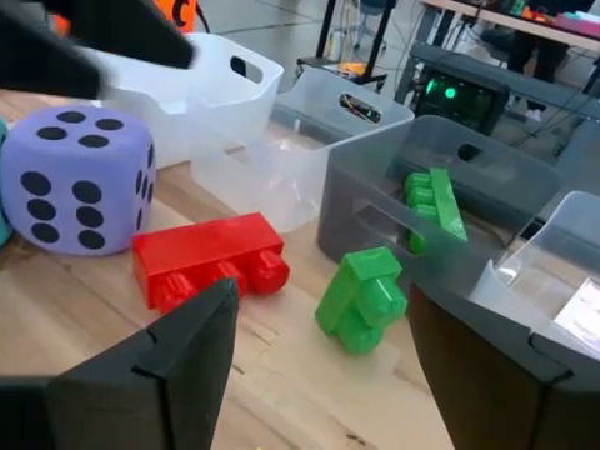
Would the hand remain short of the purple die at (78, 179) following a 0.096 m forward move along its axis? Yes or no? Yes.
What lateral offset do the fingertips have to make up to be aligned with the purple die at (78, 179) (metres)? left 0.135
